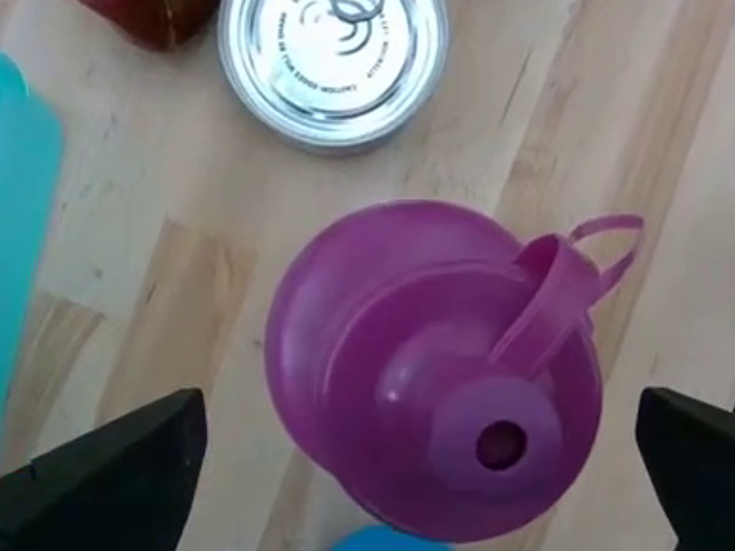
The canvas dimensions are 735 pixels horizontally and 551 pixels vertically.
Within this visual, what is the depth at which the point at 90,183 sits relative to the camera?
0.865 ft

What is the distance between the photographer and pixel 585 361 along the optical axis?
92 mm

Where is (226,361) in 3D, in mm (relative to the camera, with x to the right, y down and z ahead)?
(-62, 38, 270)

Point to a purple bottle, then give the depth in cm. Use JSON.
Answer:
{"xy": [432, 384], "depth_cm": 8.2}

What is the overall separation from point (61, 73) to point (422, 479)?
25.0 cm

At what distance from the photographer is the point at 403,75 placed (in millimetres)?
238

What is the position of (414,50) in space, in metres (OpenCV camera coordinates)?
(0.018, -0.086, 0.238)

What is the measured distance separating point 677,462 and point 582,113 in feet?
0.695

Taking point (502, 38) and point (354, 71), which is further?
point (502, 38)

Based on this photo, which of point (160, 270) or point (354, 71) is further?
point (160, 270)

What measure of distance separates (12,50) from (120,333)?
0.126 meters

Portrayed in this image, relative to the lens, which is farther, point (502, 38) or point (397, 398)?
point (502, 38)

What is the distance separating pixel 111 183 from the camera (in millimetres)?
264

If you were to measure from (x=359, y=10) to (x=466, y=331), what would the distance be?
18.6 centimetres

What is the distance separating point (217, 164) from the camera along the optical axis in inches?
10.49

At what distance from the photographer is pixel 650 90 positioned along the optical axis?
0.905 feet

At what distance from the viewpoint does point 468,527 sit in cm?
8.9

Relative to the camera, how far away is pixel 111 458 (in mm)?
75
